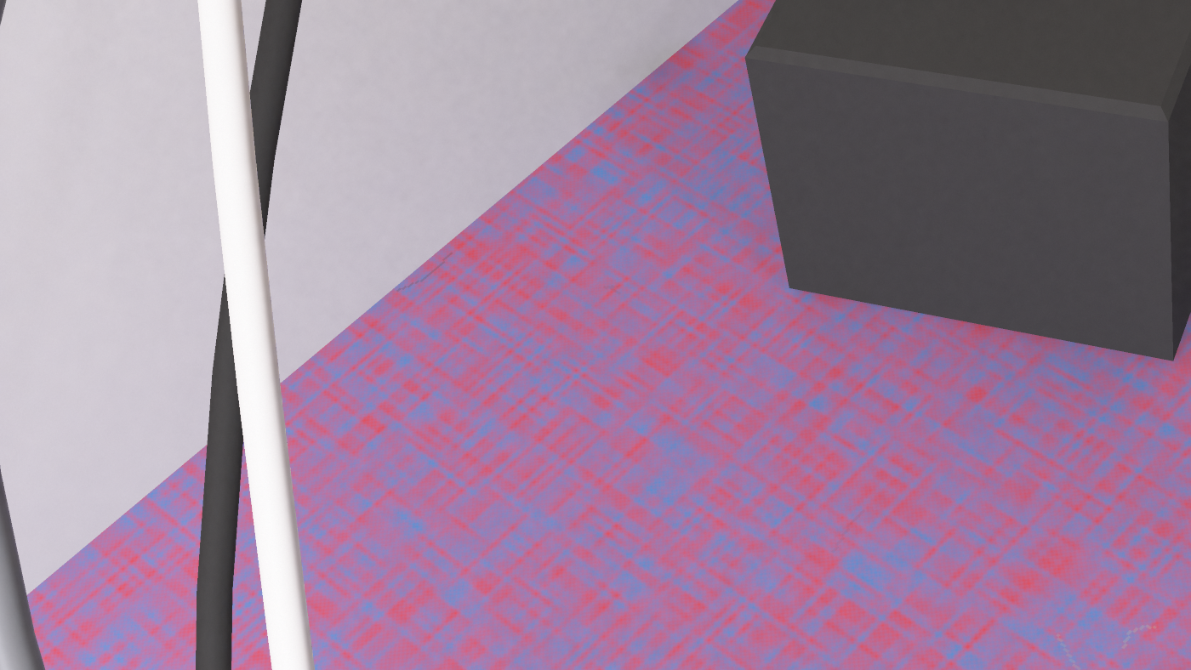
For this image, determine the depth of the spot at pixel [1137, 269]. [mm] Leave out the unit.
Answer: 519
Give me the range from the camera to the spot at pixel [746, 122]. [mm] Leave out the unit.
Answer: 615
Compute the depth of the spot at pixel [1021, 556] in camera coordinates. [mm] Leave out the unit.
Answer: 513
what is distance of the spot at pixel [884, 142] to the camera
[mm] Leave out the unit.
Answer: 521
How far apart are the spot at pixel [857, 38] and the spot at pixel [1022, 264] in real space, point to point? [mm] Leave out the unit.
Answer: 63
What's the camera's distance to the spot at pixel [852, 223]? [mm] Leave out the unit.
Answer: 545
how far away is the spot at pixel [1022, 264] from the camera in this shot
[mm] Leave out the unit.
Answer: 532
In this picture, how far from the camera is the spot at pixel [857, 38]? [mm] Leave out the unit.
Answer: 513
